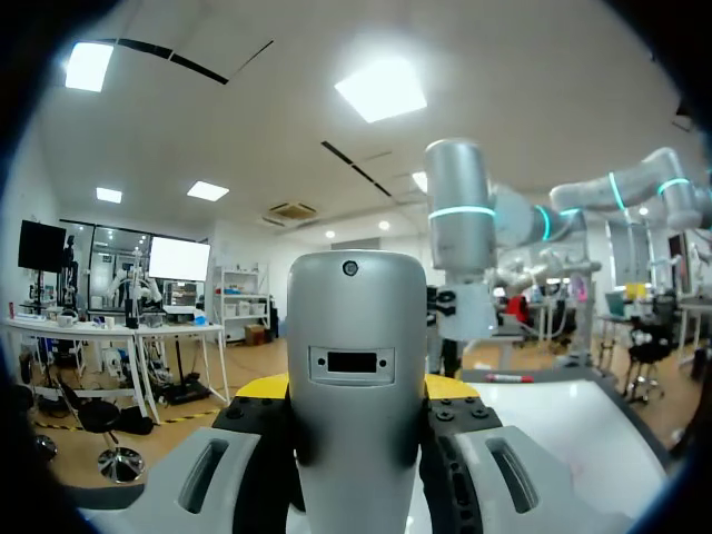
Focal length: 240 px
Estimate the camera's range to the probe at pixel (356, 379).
Approx. 0.068 metres
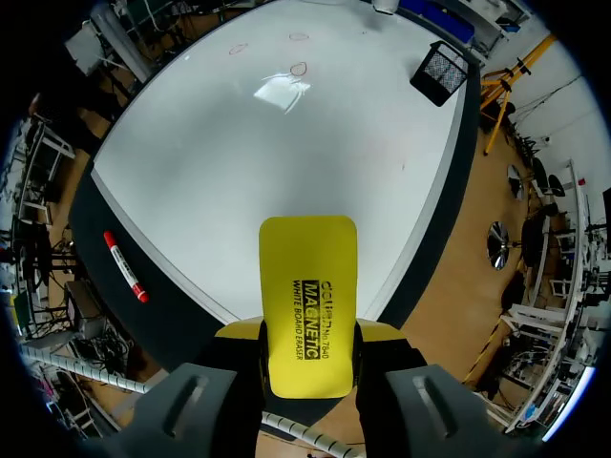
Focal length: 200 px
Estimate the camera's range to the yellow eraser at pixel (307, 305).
Approx. 0.087 metres
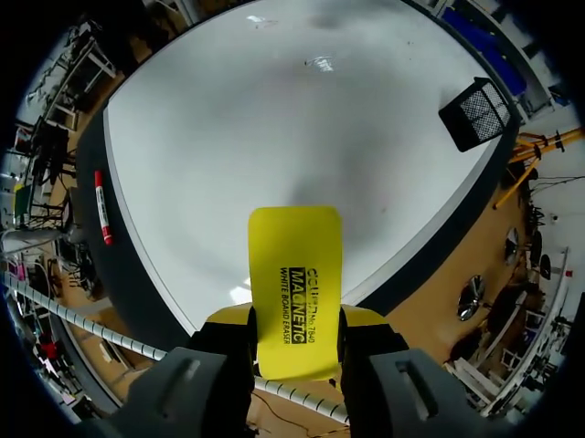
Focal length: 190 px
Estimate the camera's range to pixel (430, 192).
Approx. 0.193 metres
